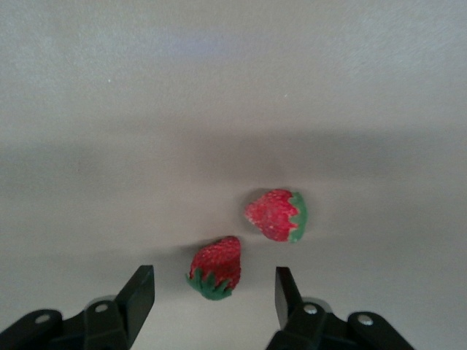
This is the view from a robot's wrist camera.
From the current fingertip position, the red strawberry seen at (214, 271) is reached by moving 0.001 m to the left, 0.002 m up and 0.005 m forward.
